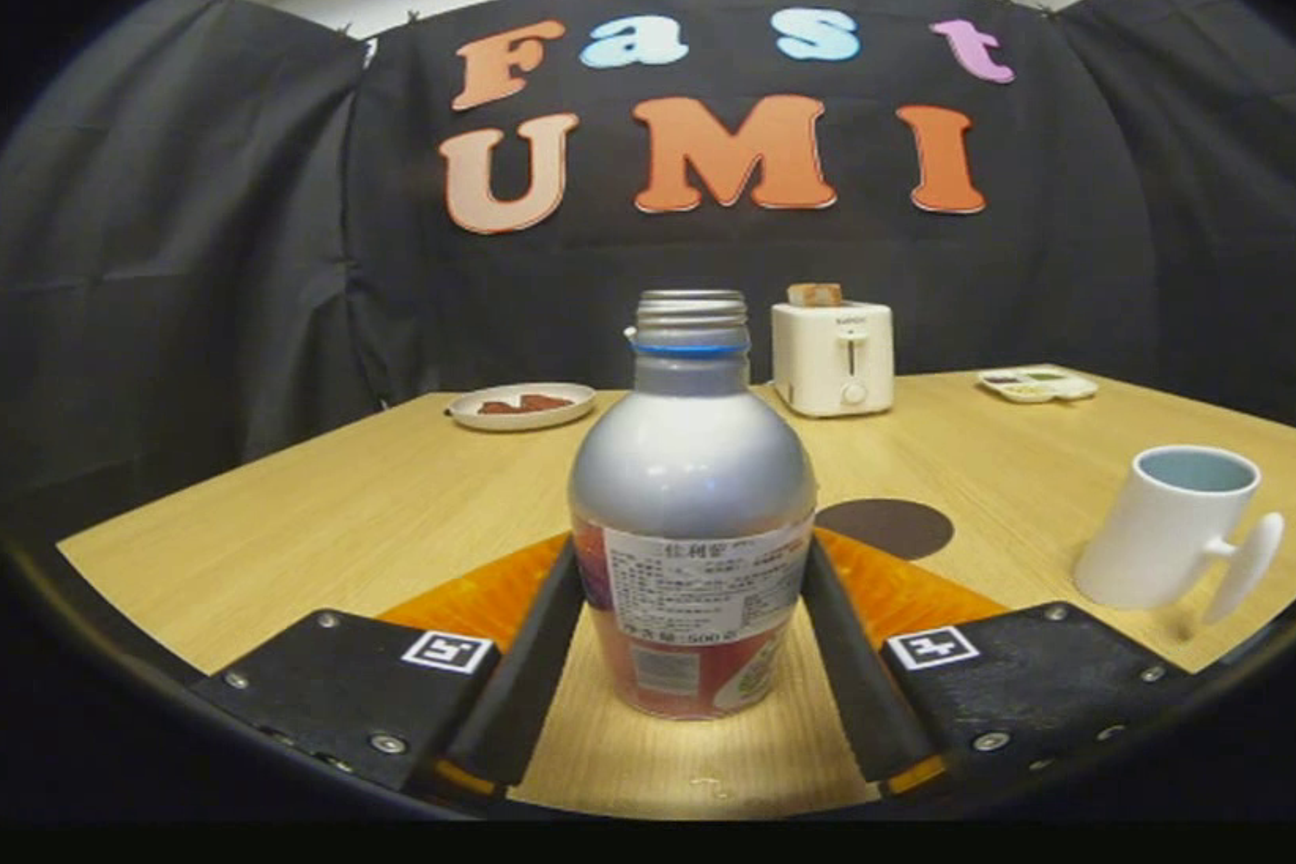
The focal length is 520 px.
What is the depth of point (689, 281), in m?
1.00
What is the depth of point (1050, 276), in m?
0.93
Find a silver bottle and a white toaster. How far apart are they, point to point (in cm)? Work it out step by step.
Silver bottle: pixel (691, 481), depth ≈ 10.9 cm
White toaster: pixel (833, 358), depth ≈ 63.4 cm
Gap in the image plane ≈ 19.9 cm
Depth gap = 63.4 − 10.9 = 52.5 cm
Distance = √(gap in the image plane² + depth gap²) = √(19.9² + 52.5²) = 56.1 cm
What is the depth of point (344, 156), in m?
0.95
